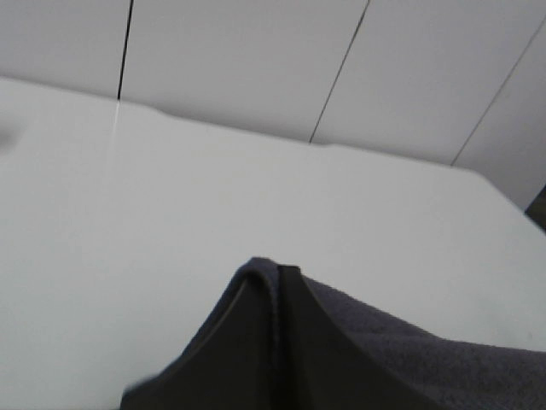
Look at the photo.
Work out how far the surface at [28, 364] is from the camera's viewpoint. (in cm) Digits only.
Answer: 34.5
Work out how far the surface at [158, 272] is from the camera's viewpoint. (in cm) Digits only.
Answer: 46.9
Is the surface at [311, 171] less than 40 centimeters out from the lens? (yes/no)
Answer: no
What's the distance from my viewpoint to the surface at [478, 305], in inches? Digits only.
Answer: 23.4
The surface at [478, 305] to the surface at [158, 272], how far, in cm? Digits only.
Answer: 43.8
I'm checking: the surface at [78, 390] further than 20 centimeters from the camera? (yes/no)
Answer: yes
